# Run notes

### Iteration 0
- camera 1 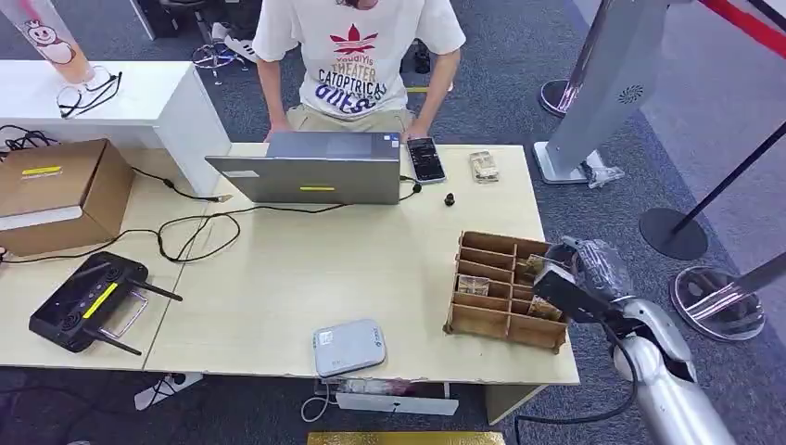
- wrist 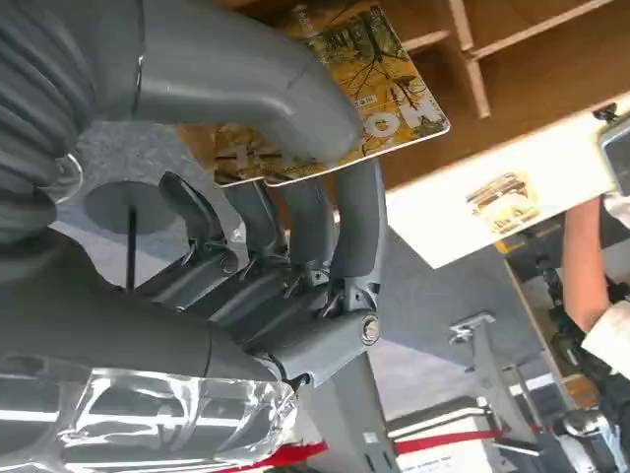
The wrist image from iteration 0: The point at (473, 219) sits 0.48 m from the camera.
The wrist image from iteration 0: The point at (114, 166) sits 1.32 m from the camera.

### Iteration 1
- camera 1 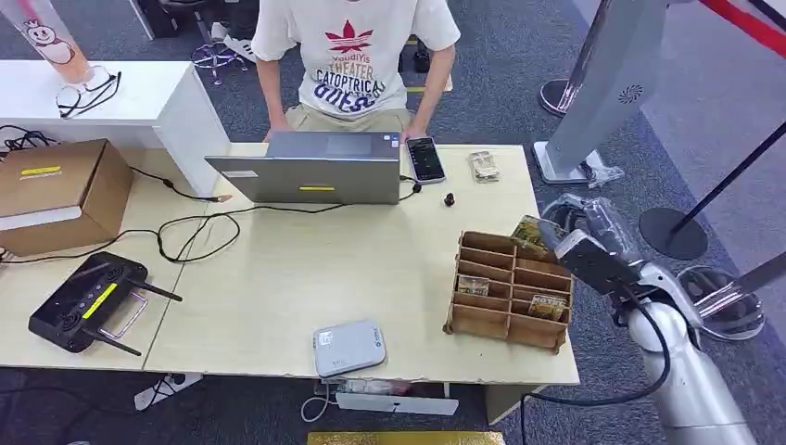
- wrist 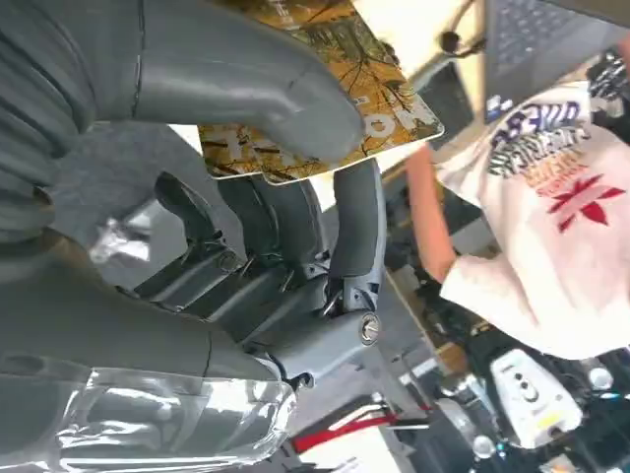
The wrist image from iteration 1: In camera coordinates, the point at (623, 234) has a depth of 0.75 m.
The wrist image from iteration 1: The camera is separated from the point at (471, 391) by 1.91 m.
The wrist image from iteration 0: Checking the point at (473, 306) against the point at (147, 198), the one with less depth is the point at (147, 198).
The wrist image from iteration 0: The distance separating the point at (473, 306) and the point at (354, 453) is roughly 2.35 m.
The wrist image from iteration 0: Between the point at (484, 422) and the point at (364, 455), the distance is 5.16 m.
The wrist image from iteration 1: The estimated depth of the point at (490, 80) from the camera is 0.55 m.
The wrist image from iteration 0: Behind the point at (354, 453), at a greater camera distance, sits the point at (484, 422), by 4.32 m.
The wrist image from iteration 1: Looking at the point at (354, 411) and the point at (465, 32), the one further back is the point at (354, 411).
